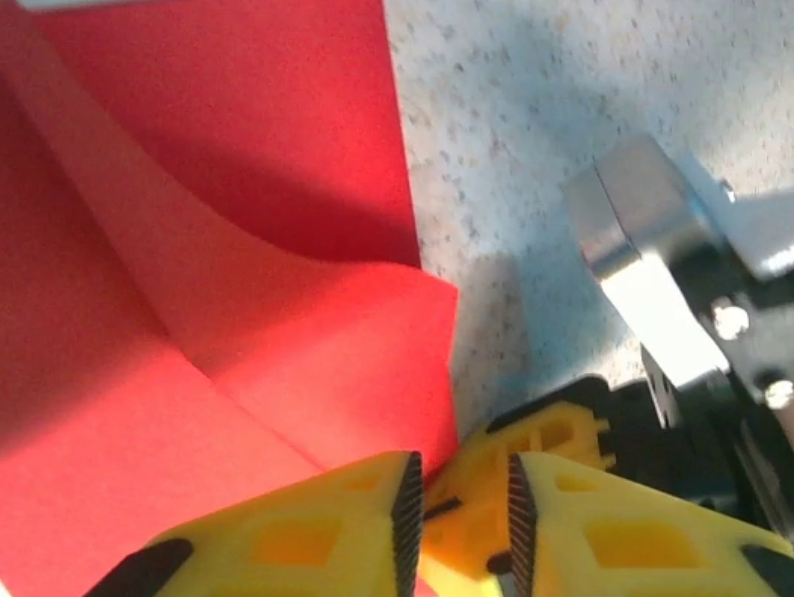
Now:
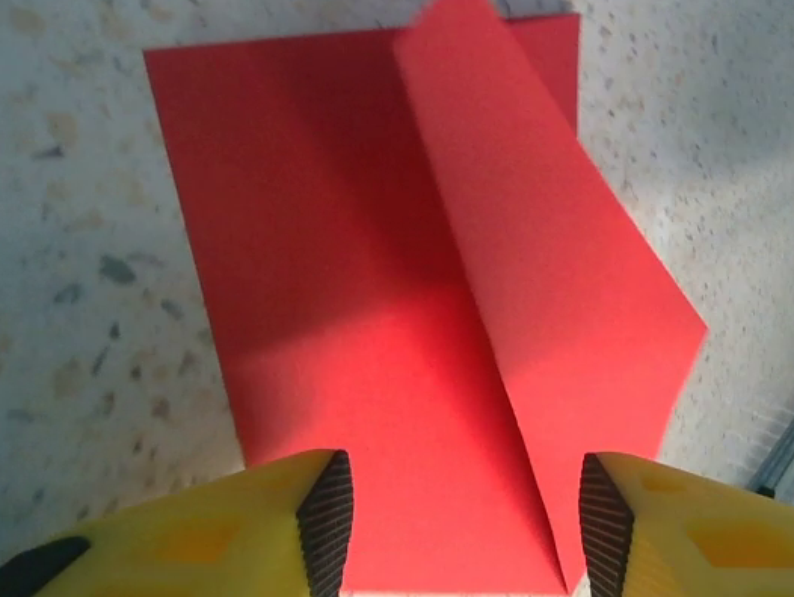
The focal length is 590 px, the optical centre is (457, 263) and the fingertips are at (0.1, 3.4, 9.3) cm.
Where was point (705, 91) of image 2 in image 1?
[605, 33]
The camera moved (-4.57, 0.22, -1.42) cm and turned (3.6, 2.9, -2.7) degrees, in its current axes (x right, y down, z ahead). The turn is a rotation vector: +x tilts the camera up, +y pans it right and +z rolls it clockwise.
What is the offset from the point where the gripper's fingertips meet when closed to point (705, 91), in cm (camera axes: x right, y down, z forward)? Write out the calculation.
In image 1: (605, 33)
Lens distortion: small
Without the rotation = (605, 33) rotated by (-3.6, -2.9, 2.7) degrees = (580, 83)
Disparity in x = 580 - 705 = -125 px
Pixels from centre = 580 - 457 = 123 px
Depth = (focal length × move right - pixels from centre × move ahead) / disparity = (590 × (-4.57) - 123 × (-1.42)) / (-125) = (-2696.3 - (-174.66)) / (-125) = -2521.64 / (-125) = 20.2 cm
Right of the camera = (x - centre x) × depth / focal length = (705 - 457) × 20.2 / 590 = 8.5 cm
Down from the camera = (y - centre y) × depth / focal length = (91 - 263) × 20.2 / 590 = -5.9 cm
From the fingertips = (right, down, depth) - fingertips = (8.5, -5.9, 20.2) - (0.1, 3.4, 9.3) = (8.4, -9.3, 10.9) cm
Between the fingers? no
